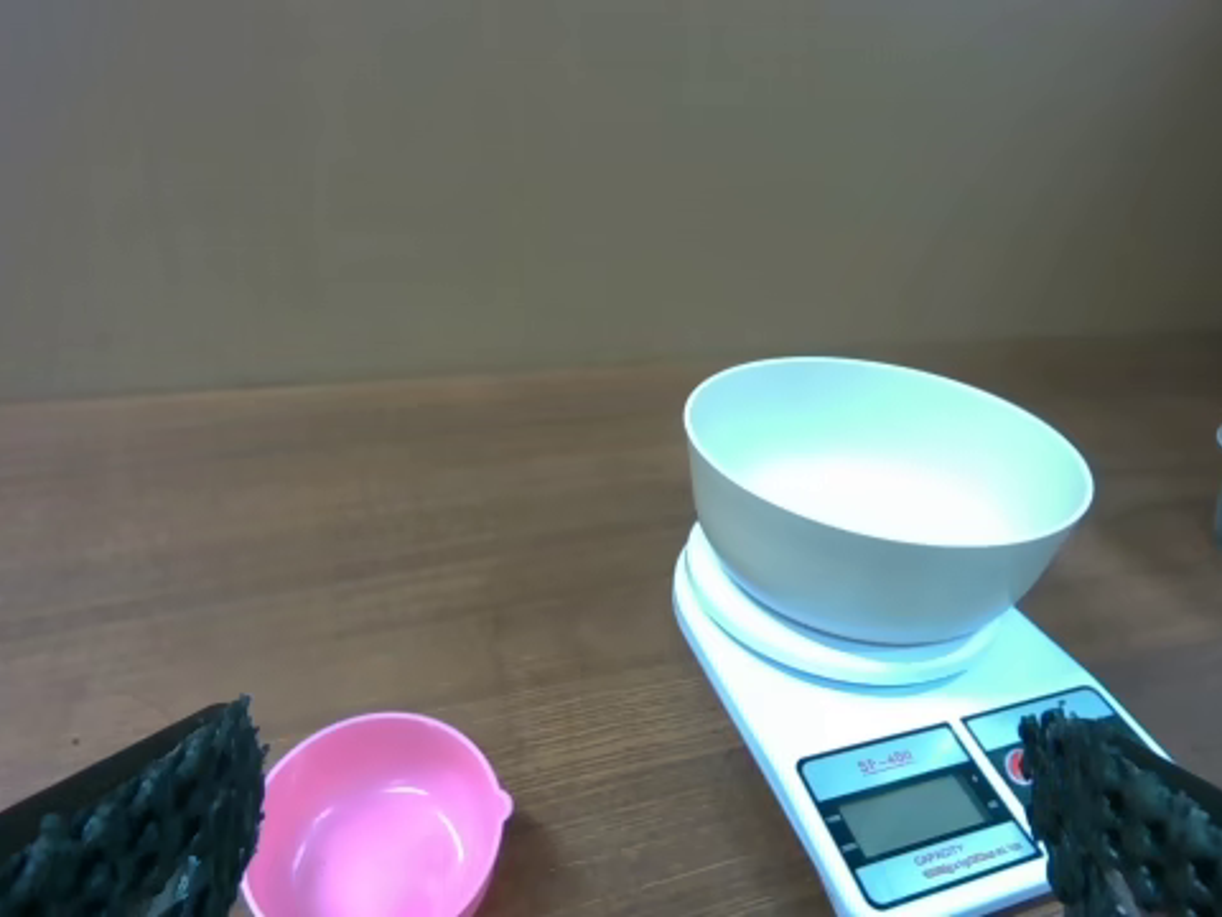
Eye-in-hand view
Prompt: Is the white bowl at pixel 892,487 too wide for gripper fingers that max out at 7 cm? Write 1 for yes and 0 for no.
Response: 1

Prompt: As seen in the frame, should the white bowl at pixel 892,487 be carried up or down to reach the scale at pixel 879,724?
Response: Down

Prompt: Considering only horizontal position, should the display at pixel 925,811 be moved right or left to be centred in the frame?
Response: Left

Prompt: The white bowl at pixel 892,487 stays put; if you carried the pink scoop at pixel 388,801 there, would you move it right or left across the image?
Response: Right

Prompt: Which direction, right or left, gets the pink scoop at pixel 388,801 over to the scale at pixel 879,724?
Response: Right

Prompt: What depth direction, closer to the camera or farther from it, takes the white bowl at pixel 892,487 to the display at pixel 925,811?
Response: Closer

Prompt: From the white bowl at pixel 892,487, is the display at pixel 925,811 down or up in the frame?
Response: Down

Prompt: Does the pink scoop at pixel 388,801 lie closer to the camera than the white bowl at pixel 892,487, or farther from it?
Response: Closer

